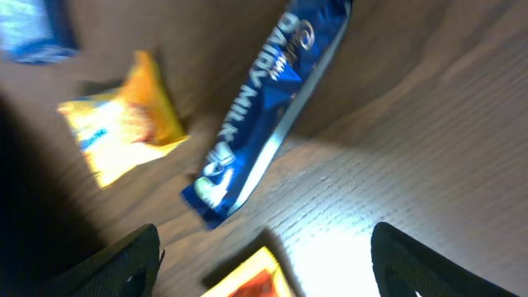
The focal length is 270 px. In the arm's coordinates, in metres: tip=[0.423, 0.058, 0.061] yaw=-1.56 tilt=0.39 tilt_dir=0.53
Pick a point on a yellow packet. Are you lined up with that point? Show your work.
Yellow packet: at (127, 131)
Where the gripper would land: (285, 193)
Gap right in the picture ~ -0.087 m
Gap up in the picture ~ 0.038 m
Picture right, in the arm's axes = (cos(yaw), sin(yaw)) = (cos(-1.56), sin(-1.56)) = (0.011, -1.000)
Picture up, in the arm's axes = (-sin(yaw), cos(yaw)) = (1.000, 0.011)
Move = gap right * picture right + gap up * picture up = -0.087 * (0.011, -1.000) + 0.038 * (1.000, 0.011) = (0.037, 0.087) m
Target = tip + move = (0.423, 0.058) + (0.037, 0.087) = (0.460, 0.145) m
Distance to move = sqrt(0.037**2 + 0.087**2) = 0.095 m
Lined up (within 0.02 m)? 0.095 >= 0.02, so no
